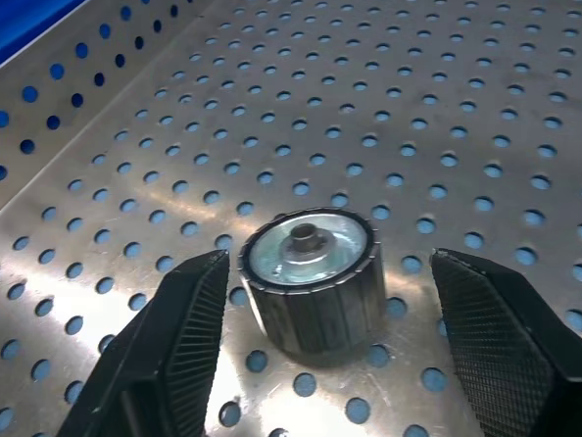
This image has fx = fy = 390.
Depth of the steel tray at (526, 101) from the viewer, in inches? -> 6.5
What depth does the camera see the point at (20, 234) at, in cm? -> 15.8
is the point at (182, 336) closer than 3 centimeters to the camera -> no
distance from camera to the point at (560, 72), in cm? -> 17.5
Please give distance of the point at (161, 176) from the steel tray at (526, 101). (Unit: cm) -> 15.9
